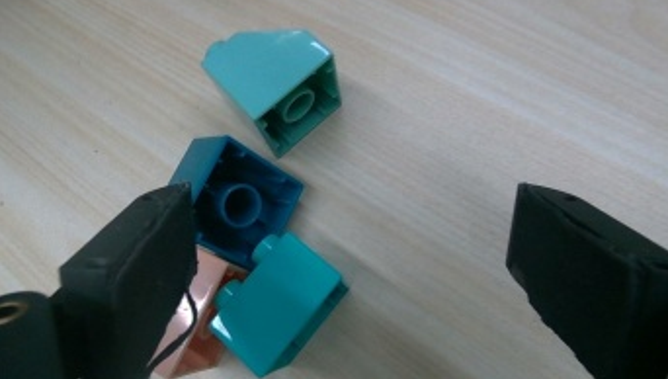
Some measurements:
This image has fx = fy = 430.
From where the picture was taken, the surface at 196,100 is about 0.164 meters away.
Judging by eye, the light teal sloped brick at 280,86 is 0.125 meters from the camera.
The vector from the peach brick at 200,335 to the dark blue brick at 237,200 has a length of 0.041 meters.
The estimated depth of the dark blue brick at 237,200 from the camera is 0.133 meters.
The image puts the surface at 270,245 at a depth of 0.113 meters.
